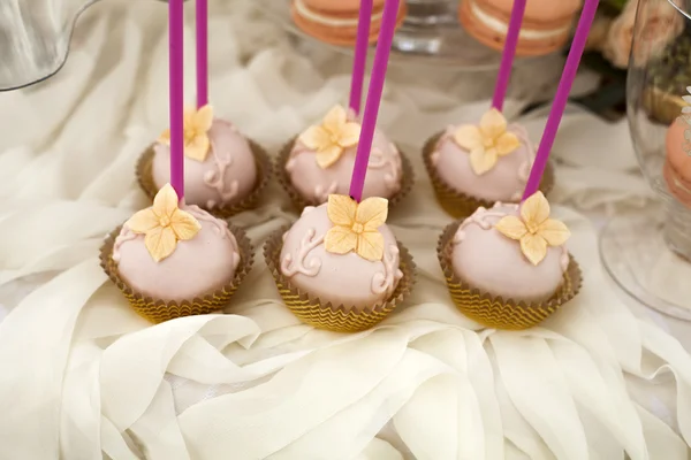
Q1. Width across the pink frosted cake pop at [176, 259], please.
A1. 4.8 centimeters

Q2. Any idea how wide the cake pop with flower on side at [509, 263] is?
A2. 4.6 centimeters

Q3. How broad is the sugar flower decoration at [164, 224]?
A3. 2.1 centimeters

Q4. Do you know how wide the gold pleated paper liner at [184, 306] is?
A4. 4.1 centimeters

Q5. What's the distance to the sugar flower decoration at [164, 224] from the camera position?
A5. 36.1 centimeters

